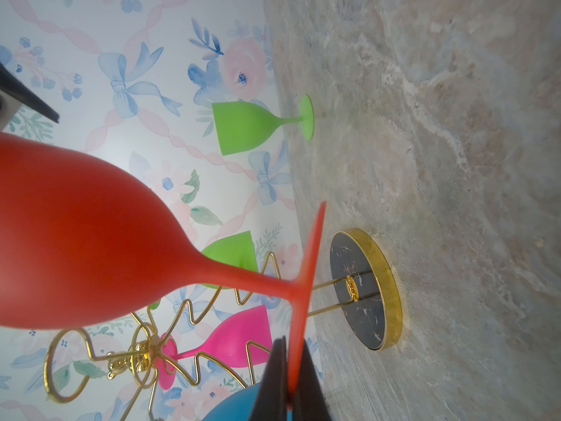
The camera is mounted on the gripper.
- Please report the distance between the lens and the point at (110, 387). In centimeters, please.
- 65.2 cm
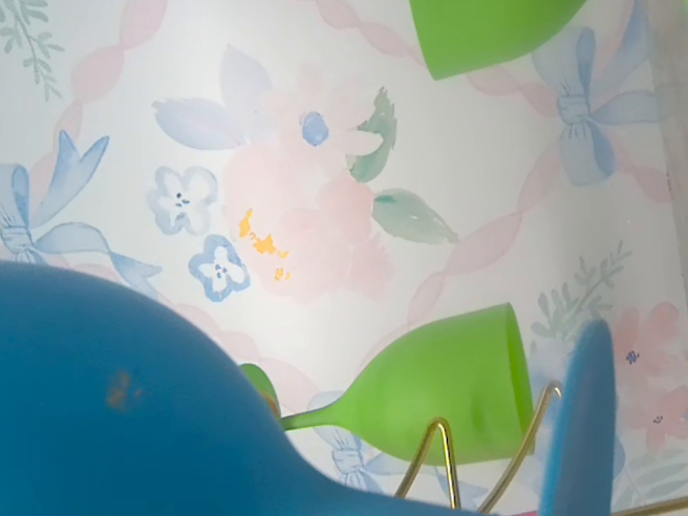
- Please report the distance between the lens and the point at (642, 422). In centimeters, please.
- 67.9 cm
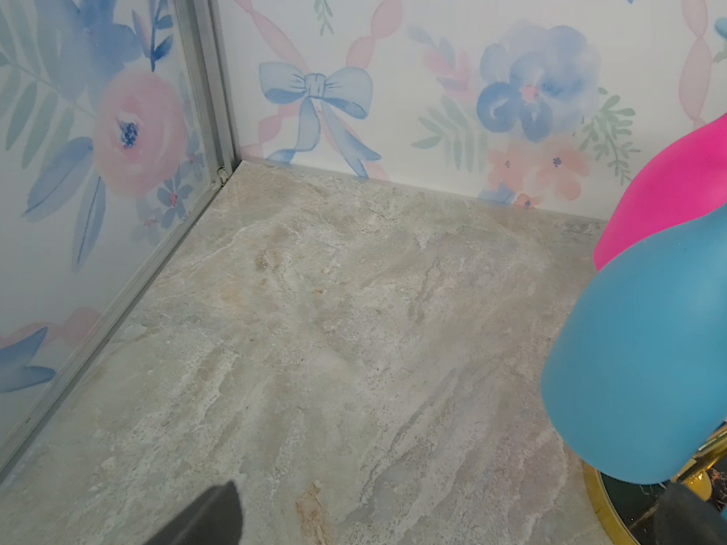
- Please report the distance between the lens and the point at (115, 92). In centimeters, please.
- 45.7 cm
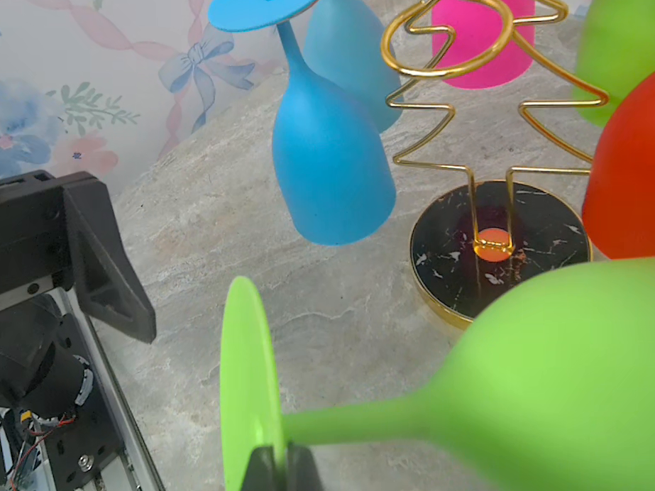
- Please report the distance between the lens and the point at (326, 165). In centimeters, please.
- 30.4 cm
